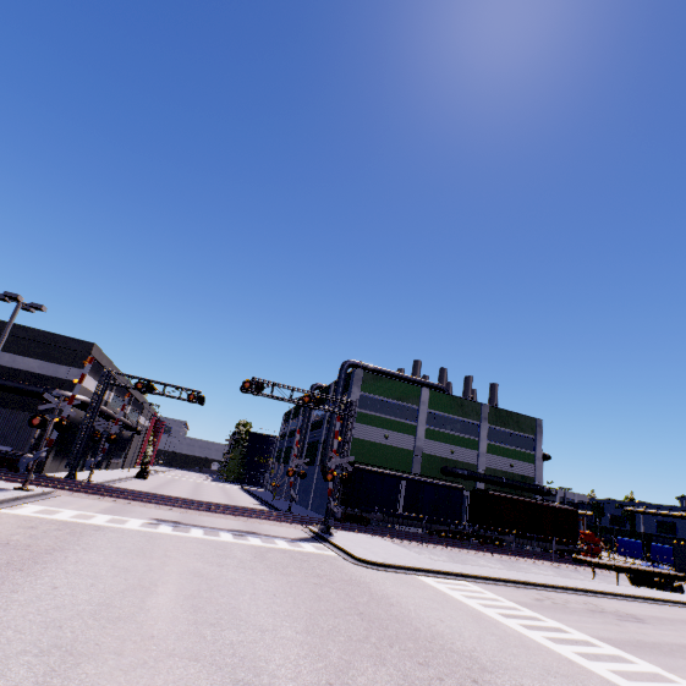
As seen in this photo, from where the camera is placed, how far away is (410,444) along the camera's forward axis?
4062 cm

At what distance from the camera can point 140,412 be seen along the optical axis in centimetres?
6245

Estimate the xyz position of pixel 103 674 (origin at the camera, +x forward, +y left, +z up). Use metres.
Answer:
(5.60, 3.51, -4.91)

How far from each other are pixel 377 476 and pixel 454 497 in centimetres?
791

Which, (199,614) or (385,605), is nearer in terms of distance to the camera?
(199,614)

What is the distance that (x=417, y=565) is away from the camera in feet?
60.3

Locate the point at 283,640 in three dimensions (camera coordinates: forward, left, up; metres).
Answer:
(7.83, 1.23, -6.22)

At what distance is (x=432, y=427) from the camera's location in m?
42.0

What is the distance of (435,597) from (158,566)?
9.59 meters

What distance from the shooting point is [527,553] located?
36.2m

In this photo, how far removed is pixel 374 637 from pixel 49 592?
7.23 metres

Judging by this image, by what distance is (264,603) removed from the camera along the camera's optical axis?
9.93 m

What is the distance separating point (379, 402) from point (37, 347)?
30638mm

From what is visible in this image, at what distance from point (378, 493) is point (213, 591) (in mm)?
24406

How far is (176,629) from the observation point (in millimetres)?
7530

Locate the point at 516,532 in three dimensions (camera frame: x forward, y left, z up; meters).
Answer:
(35.95, -16.63, -18.35)

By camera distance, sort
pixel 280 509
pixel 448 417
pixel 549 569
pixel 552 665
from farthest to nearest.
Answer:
pixel 448 417 → pixel 280 509 → pixel 549 569 → pixel 552 665

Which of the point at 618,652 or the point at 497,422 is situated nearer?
the point at 618,652

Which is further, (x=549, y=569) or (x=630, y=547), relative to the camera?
(x=630, y=547)

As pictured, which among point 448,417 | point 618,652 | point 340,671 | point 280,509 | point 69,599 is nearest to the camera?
point 340,671

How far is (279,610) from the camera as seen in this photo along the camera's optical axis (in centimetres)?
956

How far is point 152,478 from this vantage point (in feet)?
177

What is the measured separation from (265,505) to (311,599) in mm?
33496
